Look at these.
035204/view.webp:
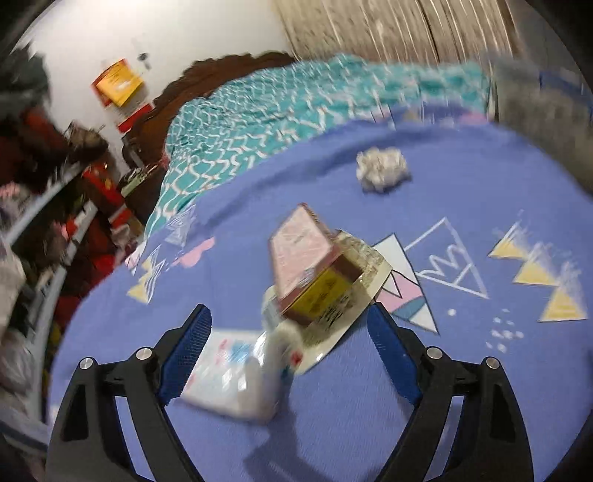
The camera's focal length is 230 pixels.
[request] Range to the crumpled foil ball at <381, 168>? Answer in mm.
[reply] Around 256 mm.
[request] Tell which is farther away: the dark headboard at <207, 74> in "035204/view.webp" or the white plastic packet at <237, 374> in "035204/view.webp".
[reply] The dark headboard, I'd say.
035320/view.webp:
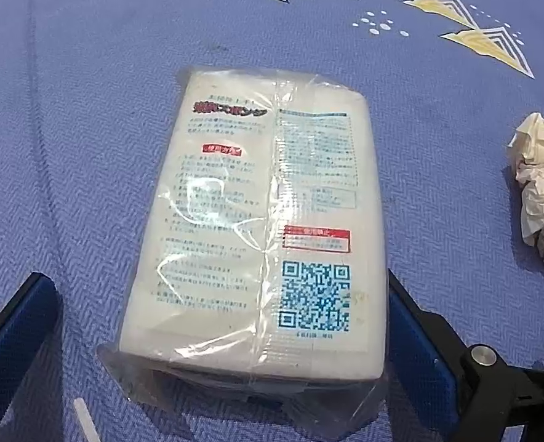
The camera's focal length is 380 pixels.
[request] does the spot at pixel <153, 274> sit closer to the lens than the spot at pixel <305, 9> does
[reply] yes
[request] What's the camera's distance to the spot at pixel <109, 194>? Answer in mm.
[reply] Estimated at 127 mm.
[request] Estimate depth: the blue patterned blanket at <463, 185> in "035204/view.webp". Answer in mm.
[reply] The depth is 223 mm.
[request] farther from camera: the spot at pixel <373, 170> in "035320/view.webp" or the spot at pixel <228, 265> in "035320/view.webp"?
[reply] The spot at pixel <373, 170> in "035320/view.webp" lies farther out.
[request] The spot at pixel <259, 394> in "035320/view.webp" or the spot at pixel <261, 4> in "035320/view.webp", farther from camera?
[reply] The spot at pixel <261, 4> in "035320/view.webp" sits farther back.
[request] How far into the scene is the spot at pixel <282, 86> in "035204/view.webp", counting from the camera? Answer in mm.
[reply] Its depth is about 1412 mm.
